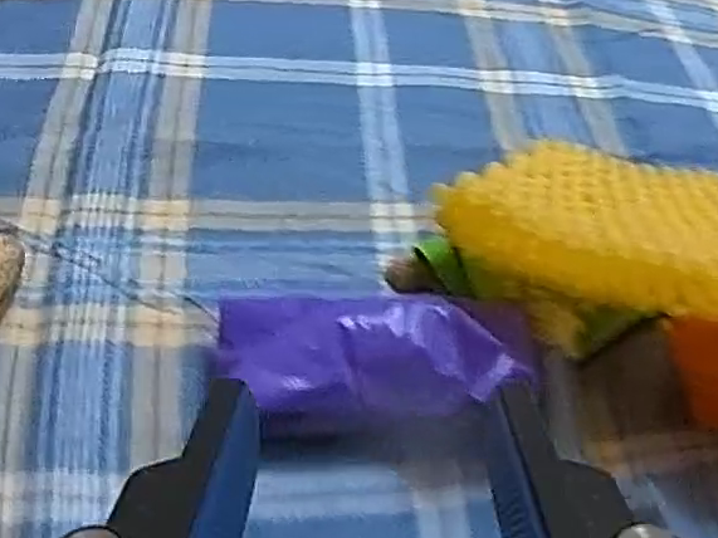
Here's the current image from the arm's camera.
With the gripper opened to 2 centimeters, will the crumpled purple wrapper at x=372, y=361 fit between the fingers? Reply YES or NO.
NO
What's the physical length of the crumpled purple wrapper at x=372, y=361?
Approx. 7.1 centimeters
